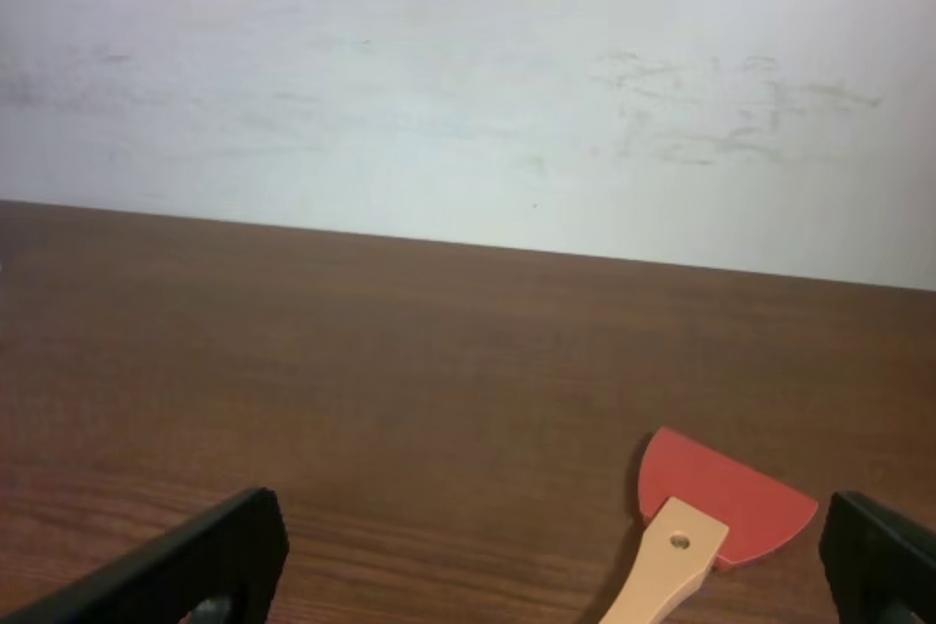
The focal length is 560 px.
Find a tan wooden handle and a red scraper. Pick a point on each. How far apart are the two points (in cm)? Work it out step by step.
Tan wooden handle: pixel (685, 534), depth ≈ 28.6 cm
Red scraper: pixel (723, 513), depth ≈ 30.2 cm
Gap across the image ≈ 2.5 cm
Depth gap = 30.2 - 28.6 = 1.6 cm
Total distance = √(gap across the image² + depth gap²) = √(2.5² + 1.6²) = 3.0 cm
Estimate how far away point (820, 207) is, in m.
0.58
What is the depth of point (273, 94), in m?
0.59
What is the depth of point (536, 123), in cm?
57.4
